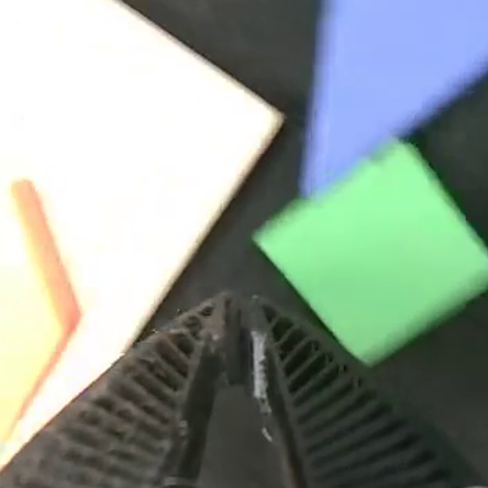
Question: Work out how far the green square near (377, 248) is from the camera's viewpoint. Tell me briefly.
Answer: Depth: 13.4 centimeters.

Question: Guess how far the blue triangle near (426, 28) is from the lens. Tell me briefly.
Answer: Close to 11.9 centimeters.

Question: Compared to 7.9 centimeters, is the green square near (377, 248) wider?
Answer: No.

